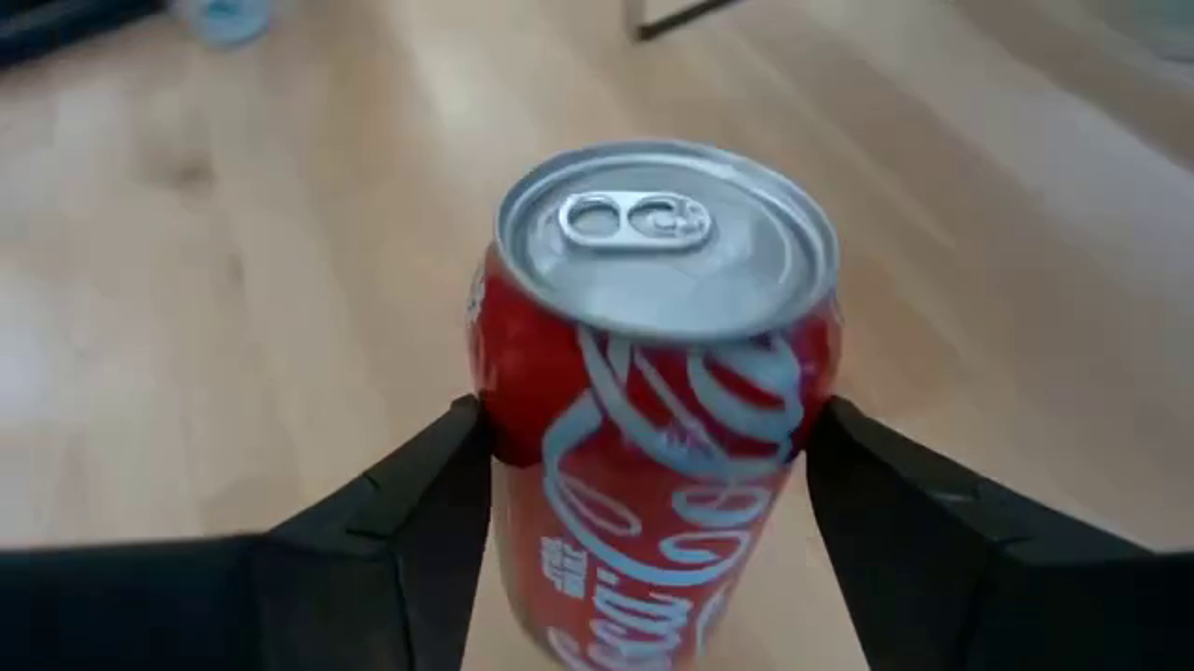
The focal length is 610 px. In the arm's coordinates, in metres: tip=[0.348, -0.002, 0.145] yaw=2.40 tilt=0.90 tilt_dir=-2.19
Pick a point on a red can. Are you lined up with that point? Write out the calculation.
Red can: at (650, 392)
Where the gripper would land if lowered vertically: (653, 440)
Gap right in the image ≈ 0.001 m
Gap up in the image ≈ -0.004 m
Image right, in the arm's axes = (cos(yaw), sin(yaw)) = (cos(2.40), sin(2.40)) = (-0.737, 0.675)
Image up, in the arm's axes = (-sin(yaw), cos(yaw)) = (-0.675, -0.737)
Move = gap right · image right + gap up · image up = 0.001 · (-0.737, 0.675) + (-0.004) · (-0.675, -0.737) = (0.002, 0.004) m
Target = tip + move = (0.348, -0.002) + (0.002, 0.004) = (0.350, 0.002) m
Length of the move = √(0.002² + 0.004²) = 0.004 m
Lined up (within 0.02 m)? 0.004 < 0.02, so yes
